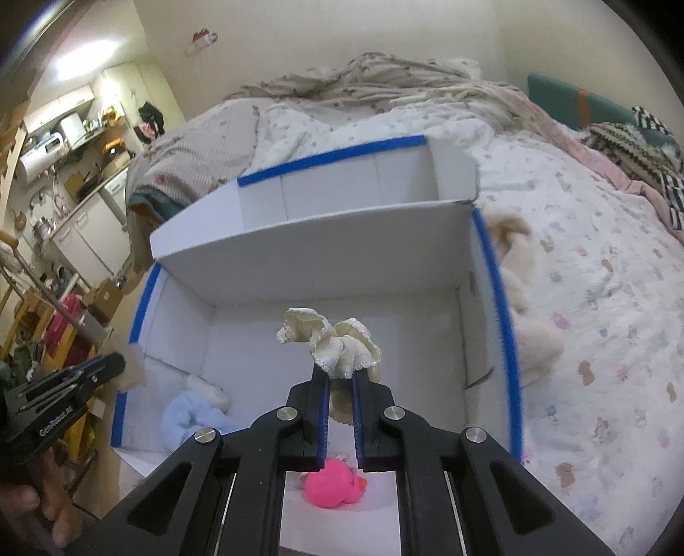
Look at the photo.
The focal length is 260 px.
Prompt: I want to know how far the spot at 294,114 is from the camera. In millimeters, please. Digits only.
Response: 832

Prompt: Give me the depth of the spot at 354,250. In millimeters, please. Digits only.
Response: 230

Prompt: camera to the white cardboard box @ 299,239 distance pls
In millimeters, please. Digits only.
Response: 222

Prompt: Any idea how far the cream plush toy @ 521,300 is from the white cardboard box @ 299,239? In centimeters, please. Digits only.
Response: 23.0

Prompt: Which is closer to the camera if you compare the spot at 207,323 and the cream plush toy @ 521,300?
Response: cream plush toy @ 521,300

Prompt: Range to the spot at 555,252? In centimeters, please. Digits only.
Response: 29.0

